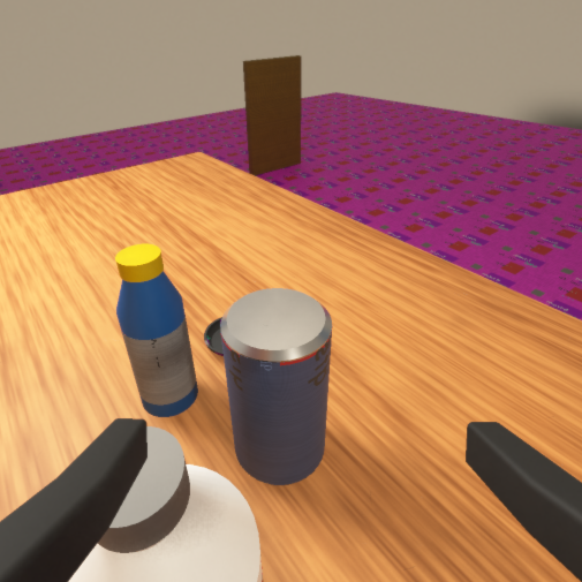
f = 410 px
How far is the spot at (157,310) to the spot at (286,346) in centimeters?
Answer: 10.7
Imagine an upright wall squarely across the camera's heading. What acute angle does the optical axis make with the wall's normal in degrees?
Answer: 35
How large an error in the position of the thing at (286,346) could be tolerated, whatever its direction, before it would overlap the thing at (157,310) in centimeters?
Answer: 4.9
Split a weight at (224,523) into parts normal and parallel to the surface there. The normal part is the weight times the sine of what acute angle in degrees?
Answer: 33
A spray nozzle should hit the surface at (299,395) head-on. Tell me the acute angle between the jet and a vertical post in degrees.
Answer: 90
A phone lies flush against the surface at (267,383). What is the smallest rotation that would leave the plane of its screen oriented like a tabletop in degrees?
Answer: 90
